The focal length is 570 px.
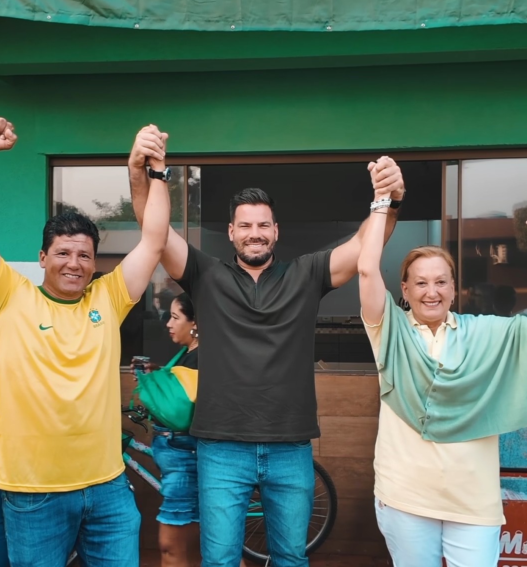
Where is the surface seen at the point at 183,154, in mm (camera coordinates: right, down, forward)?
(-532, -858, 3798)

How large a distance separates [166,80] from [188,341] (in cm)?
178

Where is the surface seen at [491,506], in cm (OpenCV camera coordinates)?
(84, 82, 209)

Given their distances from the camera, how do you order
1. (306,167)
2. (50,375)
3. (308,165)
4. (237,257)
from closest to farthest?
(50,375) < (237,257) < (308,165) < (306,167)

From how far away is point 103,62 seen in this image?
342 cm

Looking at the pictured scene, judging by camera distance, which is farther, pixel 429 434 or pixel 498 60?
pixel 498 60

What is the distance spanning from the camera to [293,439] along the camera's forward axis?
2.27 meters

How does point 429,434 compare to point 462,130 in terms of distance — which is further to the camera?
point 462,130

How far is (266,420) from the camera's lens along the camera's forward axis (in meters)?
2.26

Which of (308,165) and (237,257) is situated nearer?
(237,257)

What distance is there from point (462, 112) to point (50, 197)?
9.11ft

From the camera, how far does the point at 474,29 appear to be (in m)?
3.18

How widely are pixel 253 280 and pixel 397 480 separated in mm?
966

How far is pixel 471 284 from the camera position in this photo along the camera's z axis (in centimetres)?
376

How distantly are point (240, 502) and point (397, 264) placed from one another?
17.9 feet

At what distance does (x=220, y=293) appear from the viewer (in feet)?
7.73

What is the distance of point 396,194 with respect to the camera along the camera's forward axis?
2.25m

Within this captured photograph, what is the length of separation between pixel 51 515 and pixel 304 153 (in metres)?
2.58

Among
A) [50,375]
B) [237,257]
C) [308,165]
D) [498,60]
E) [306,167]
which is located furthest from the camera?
[306,167]

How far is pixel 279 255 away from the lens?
309 inches

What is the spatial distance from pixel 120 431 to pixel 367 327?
1.04m

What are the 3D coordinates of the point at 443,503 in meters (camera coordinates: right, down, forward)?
(0.66, 0.80, 2.08)

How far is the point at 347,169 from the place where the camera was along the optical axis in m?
4.96
